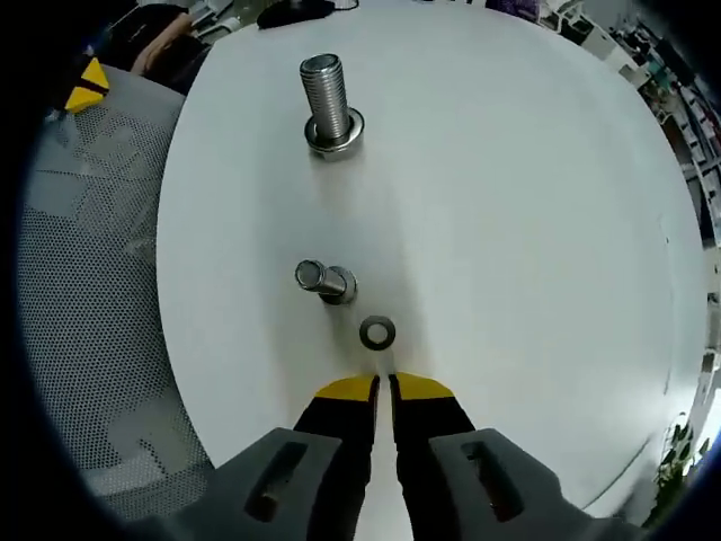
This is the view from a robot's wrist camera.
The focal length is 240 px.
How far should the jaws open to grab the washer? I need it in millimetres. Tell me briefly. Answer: roughly 19 millimeters
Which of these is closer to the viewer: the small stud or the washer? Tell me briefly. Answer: The small stud is nearer the lens.
